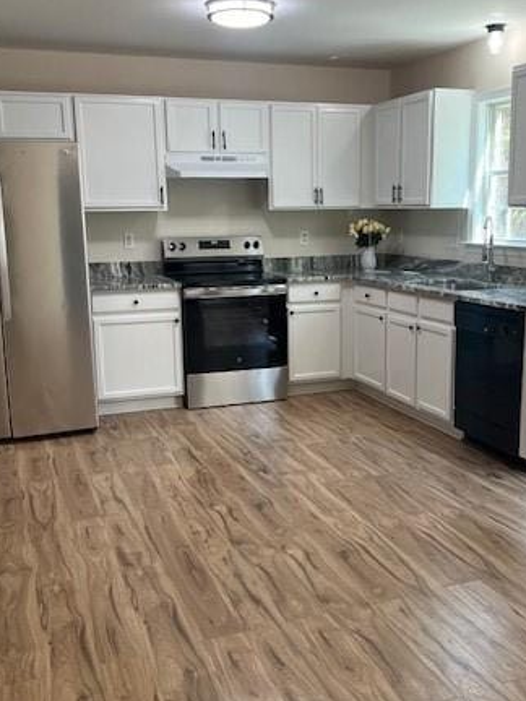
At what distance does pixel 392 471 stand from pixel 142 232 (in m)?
2.77

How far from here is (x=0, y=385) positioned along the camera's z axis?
4729 mm

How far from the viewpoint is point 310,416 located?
5302 mm

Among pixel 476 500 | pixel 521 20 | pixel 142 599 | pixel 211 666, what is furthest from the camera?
pixel 521 20

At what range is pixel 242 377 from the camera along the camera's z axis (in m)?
5.58

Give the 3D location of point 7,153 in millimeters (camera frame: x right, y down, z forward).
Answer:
(-1497, -1157, 4509)

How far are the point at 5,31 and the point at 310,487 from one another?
10.9 ft

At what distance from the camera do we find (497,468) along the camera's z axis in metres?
4.11

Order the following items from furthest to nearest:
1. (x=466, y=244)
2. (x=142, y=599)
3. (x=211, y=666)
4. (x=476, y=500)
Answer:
(x=466, y=244) > (x=476, y=500) > (x=142, y=599) > (x=211, y=666)

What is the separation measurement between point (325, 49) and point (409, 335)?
2146 millimetres

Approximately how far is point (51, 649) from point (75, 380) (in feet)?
8.33

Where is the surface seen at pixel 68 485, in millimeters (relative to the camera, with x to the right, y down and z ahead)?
(-1030, 723, 4058)

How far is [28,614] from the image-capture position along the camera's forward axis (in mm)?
2760

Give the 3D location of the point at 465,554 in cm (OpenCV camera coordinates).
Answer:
(84, 85, 309)

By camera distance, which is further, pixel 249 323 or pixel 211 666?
pixel 249 323

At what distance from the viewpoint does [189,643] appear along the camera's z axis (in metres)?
2.53

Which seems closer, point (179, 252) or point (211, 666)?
point (211, 666)

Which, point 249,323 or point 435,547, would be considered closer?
point 435,547

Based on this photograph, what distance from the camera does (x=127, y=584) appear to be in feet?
9.68

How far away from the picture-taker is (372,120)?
5.85m

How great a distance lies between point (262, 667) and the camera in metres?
2.37

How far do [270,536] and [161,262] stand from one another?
9.79ft

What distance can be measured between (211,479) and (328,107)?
3137 millimetres
